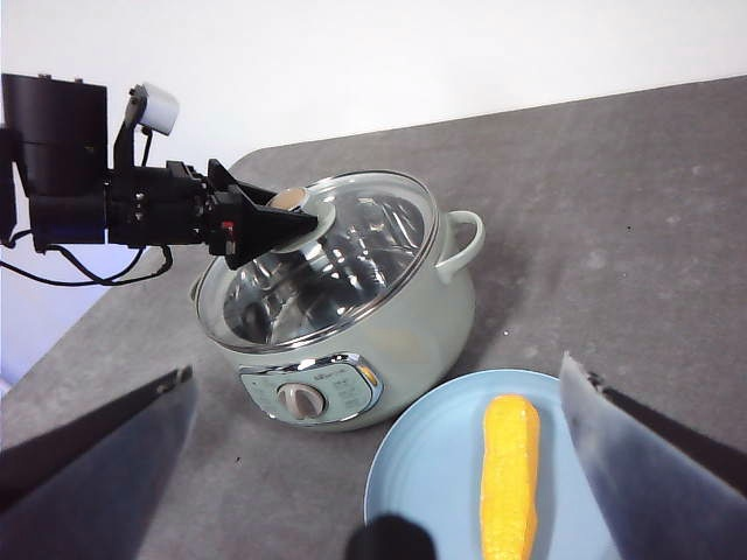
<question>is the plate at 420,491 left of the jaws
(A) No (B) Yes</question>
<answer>(A)</answer>
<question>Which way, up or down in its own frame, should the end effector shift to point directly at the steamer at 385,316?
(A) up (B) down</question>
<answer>(B)</answer>
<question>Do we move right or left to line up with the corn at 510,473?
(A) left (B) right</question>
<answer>(B)</answer>
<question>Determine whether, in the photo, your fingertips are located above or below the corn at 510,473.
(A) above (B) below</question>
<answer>(A)</answer>
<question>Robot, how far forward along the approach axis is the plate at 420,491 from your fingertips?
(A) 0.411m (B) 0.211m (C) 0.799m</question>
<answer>(B)</answer>
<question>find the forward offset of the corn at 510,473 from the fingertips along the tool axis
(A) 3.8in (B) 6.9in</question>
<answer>(B)</answer>
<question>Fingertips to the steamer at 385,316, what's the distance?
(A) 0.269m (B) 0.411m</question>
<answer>(A)</answer>
